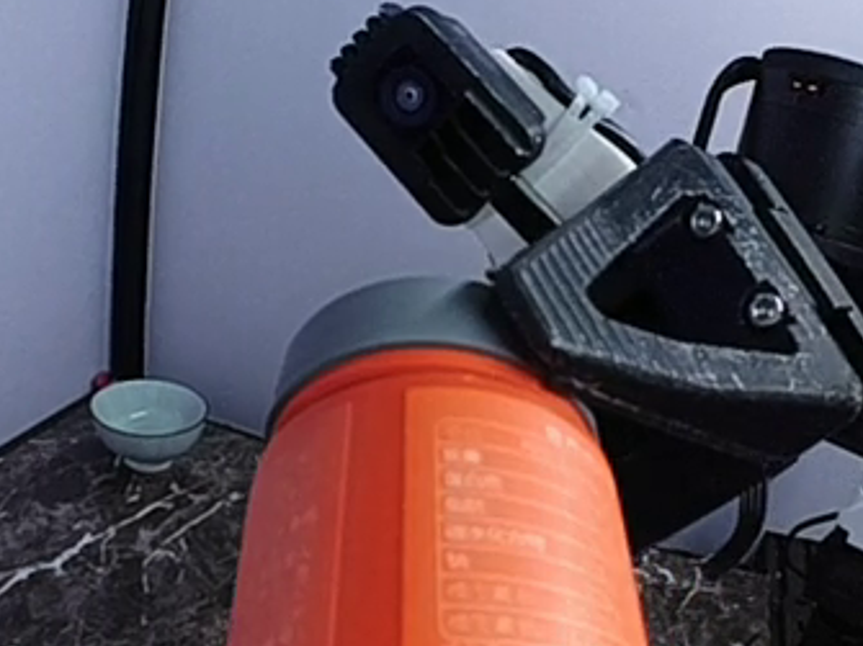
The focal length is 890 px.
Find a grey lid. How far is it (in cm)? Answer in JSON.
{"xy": [405, 312], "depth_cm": 12.1}
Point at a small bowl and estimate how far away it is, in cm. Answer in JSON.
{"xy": [148, 420], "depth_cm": 81.3}
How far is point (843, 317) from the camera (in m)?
0.166
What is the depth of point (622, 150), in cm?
21.9
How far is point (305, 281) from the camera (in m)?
0.911
